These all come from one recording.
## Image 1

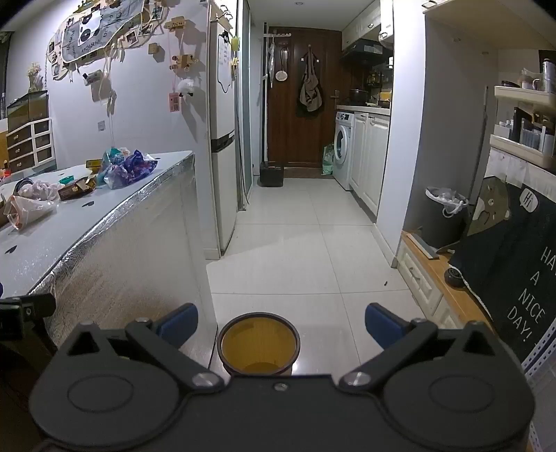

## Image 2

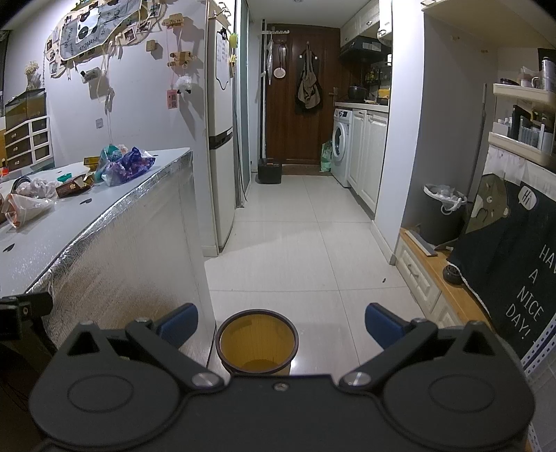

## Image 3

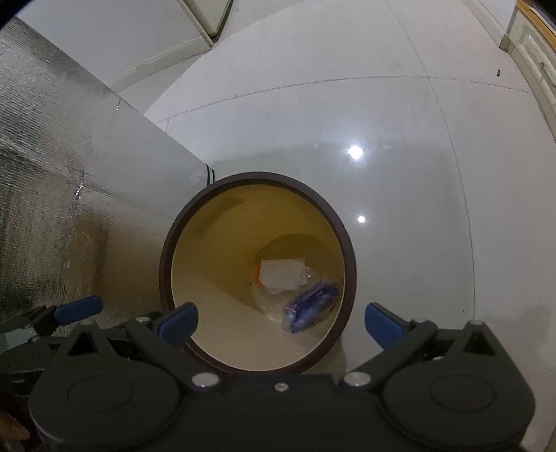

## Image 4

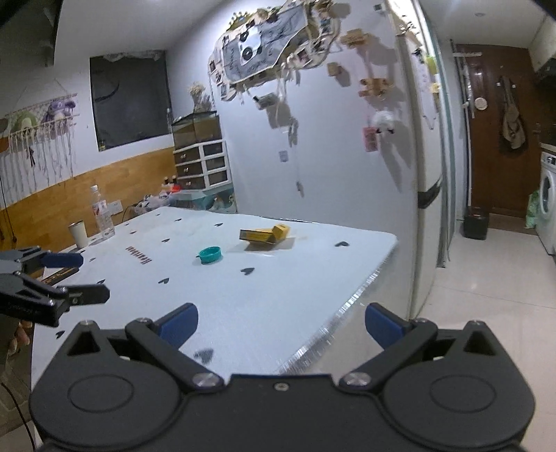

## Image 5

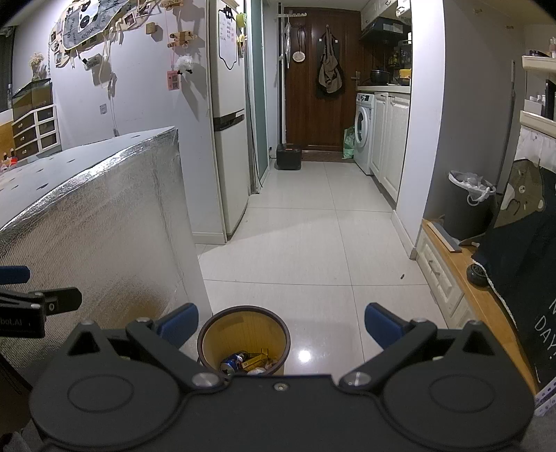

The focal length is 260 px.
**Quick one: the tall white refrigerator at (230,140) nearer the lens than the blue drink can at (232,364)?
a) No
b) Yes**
a)

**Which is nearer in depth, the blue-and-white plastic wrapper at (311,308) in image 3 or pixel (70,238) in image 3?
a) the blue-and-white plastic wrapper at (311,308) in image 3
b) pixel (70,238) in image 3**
b)

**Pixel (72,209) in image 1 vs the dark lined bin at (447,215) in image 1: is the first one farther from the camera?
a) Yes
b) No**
b)

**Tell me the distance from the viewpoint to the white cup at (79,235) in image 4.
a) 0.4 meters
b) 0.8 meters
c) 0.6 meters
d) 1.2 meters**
b)

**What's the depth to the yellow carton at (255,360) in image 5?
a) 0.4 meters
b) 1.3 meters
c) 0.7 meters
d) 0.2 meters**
c)

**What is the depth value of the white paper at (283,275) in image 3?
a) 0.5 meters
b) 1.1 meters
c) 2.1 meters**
a)

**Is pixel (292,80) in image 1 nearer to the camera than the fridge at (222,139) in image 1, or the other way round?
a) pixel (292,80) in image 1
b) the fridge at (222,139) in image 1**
b)

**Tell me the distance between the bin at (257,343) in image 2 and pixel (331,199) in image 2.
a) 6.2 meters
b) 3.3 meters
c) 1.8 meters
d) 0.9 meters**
c)

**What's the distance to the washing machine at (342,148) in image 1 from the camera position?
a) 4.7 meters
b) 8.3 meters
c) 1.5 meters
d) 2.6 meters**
d)

